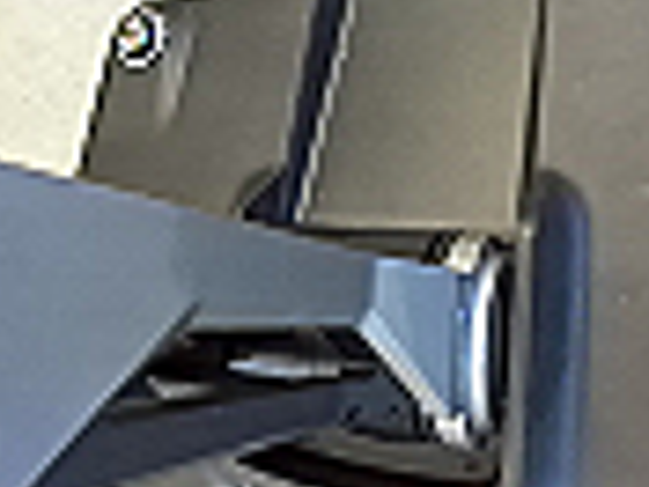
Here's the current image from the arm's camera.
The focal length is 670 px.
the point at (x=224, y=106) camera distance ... 22.2 inches.
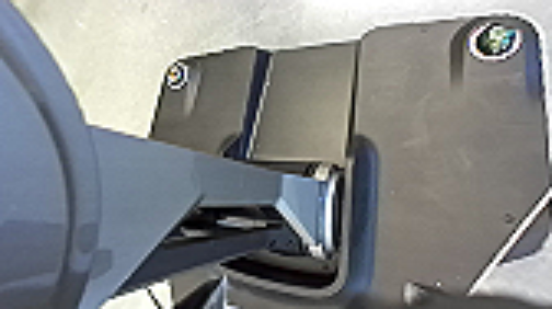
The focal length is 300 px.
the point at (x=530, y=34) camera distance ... 14.7 inches.
